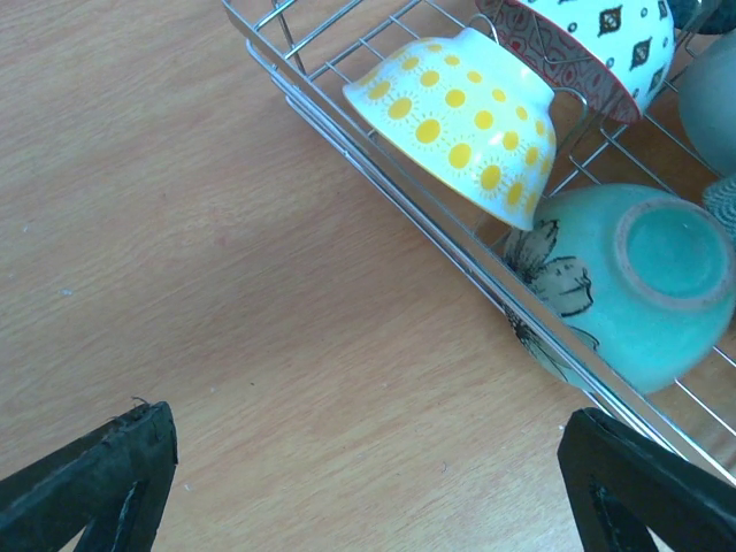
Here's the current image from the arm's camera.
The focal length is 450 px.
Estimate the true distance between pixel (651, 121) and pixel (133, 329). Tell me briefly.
The real-world distance between pixel (651, 121) and pixel (133, 329) is approximately 0.383 m.
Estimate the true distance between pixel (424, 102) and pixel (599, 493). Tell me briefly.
The real-world distance between pixel (424, 102) and pixel (599, 493) is approximately 0.153 m.
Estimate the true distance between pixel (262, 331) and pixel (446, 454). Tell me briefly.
The real-world distance between pixel (262, 331) and pixel (446, 454) is approximately 0.135 m.
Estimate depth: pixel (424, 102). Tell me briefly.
Seen from the camera, pixel (424, 102) lies at a depth of 0.185 m.
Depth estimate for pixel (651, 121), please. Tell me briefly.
From where the picture was taken, pixel (651, 121) is about 0.315 m away.
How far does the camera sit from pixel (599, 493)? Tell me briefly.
The estimated depth of pixel (599, 493) from the camera is 0.081 m.
